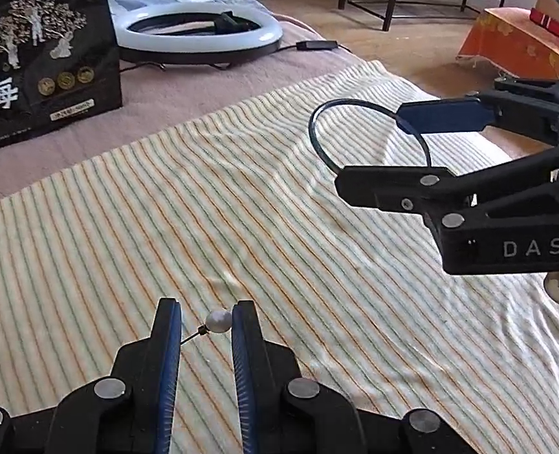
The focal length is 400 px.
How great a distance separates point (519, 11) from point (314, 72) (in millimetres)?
1716

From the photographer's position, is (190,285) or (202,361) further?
(190,285)

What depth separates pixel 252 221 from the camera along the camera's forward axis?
29.2 centimetres

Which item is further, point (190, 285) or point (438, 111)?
point (190, 285)

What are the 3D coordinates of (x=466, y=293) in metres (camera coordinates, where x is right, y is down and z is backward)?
(0.146, 0.051, -0.281)

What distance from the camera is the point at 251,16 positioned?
564 mm

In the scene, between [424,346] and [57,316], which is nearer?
[57,316]

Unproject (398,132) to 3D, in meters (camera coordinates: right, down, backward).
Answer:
(0.130, -0.098, -0.407)

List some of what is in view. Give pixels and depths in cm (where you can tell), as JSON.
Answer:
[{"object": "striped blanket", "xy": [137, 217], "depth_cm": 27.8}, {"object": "black snack bag", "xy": [1, 68], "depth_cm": 27.9}, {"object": "thin bangle", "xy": [319, 147]}, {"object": "ring light", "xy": [198, 33]}]

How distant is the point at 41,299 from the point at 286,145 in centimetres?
24.2

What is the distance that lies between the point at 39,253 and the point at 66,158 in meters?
0.112

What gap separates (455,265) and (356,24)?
73.67 inches

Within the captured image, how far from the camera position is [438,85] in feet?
4.470

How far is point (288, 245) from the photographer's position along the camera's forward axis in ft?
0.929

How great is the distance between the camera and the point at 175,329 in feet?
0.325

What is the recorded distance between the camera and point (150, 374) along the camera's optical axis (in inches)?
3.05

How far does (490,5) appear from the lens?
8.186 ft

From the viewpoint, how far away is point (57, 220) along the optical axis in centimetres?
26.3
